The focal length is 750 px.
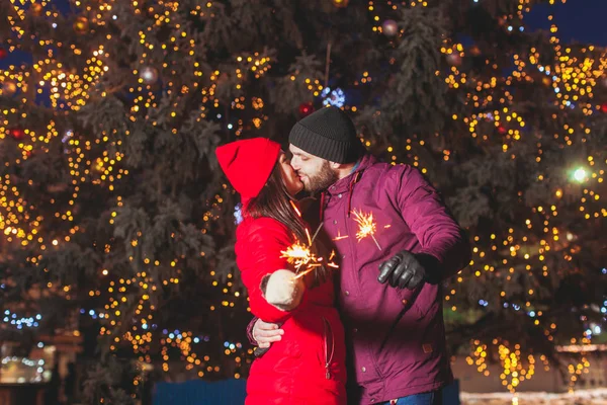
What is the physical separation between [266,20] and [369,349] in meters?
6.15

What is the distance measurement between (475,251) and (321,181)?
18.5 ft

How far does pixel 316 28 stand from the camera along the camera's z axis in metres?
9.22

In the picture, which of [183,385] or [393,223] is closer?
[393,223]

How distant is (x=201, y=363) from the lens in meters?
9.77

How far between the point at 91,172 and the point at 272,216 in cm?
664

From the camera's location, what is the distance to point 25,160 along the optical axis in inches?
340

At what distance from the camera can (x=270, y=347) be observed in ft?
9.07

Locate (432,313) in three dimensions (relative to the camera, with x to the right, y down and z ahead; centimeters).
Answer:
(49, 42, 287)

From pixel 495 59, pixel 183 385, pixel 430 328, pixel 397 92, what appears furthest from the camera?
pixel 495 59

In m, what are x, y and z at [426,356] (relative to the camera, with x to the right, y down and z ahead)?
(0.46, 0.58, 2.82)

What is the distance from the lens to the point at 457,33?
9938mm

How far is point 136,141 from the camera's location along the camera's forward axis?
25.0ft

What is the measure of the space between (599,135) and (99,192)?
5862 millimetres

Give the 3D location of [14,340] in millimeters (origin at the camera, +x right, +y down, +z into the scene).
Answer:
(-4131, 1975, 10711)

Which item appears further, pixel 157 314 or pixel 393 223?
pixel 157 314

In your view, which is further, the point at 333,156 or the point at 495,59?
the point at 495,59

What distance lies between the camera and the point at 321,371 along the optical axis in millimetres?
2682

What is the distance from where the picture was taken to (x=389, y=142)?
26.7ft

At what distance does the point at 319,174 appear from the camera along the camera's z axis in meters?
3.20

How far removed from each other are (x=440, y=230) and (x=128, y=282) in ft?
20.8

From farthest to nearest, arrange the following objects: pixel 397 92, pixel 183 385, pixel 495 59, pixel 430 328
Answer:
1. pixel 495 59
2. pixel 397 92
3. pixel 183 385
4. pixel 430 328

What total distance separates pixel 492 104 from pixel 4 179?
6.08 metres
